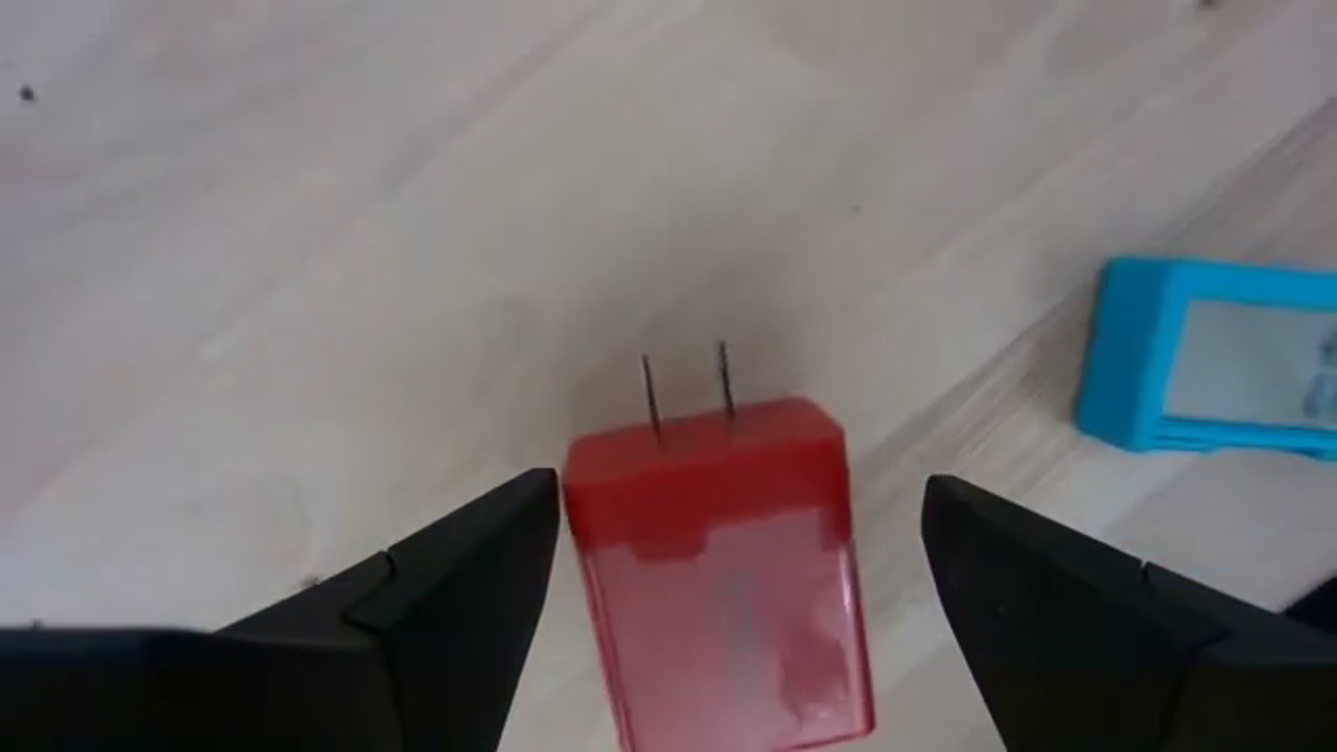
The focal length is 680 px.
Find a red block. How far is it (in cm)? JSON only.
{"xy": [719, 575], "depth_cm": 10.9}
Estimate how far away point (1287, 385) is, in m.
0.127
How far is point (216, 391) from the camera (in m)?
0.122
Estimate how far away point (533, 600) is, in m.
0.095
